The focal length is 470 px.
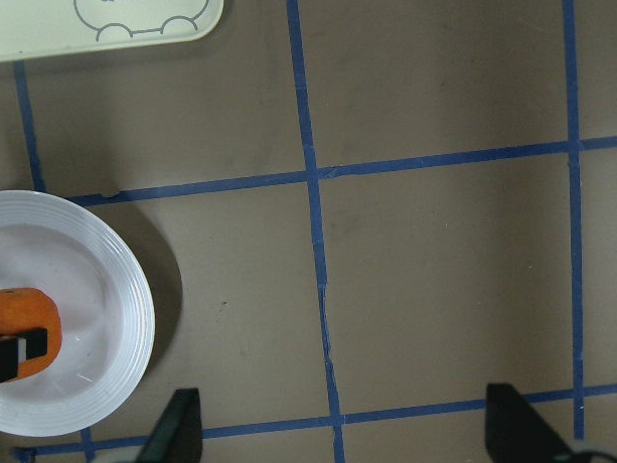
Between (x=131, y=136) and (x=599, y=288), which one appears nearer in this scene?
(x=131, y=136)

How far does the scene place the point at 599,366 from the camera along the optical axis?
45.4cm

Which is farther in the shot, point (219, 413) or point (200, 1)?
point (219, 413)

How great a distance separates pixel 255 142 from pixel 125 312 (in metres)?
0.189

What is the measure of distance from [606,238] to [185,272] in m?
0.394

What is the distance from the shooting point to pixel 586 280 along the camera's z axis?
1.442ft

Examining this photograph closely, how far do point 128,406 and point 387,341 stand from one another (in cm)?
25.8

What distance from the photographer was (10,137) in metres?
0.412

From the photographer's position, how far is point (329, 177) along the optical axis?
42.2 centimetres

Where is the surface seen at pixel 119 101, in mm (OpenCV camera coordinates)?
(-167, -115, 408)

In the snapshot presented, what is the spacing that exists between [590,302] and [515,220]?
0.361 feet

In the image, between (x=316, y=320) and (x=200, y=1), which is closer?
(x=200, y=1)

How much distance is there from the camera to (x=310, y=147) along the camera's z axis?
0.417m

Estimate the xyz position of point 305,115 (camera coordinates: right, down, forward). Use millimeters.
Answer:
(-3, -103, 412)

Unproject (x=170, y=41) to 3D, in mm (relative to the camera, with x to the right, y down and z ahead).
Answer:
(-119, -163, 398)

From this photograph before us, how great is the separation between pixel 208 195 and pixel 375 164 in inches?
6.07

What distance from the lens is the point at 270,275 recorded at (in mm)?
435

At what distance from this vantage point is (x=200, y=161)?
1.370ft

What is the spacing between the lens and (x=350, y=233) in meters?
0.430

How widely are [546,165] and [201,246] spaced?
323 mm

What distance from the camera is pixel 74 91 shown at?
40.6cm
